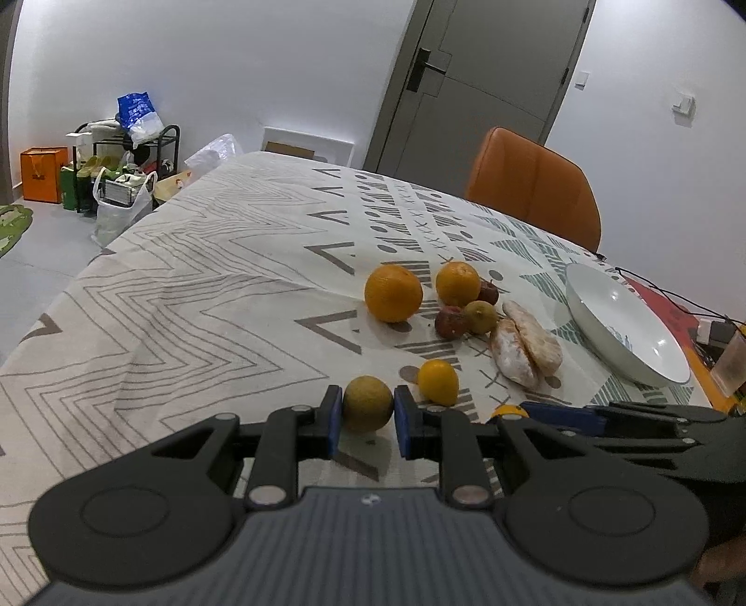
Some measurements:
Determine the physical width of the brown fruit near (452, 325). Report lengths in m. Just the number. Answer: 0.023
Is the white plate farther from the camera than the brown fruit near (452, 325), or is it the other way around? Answer: white plate
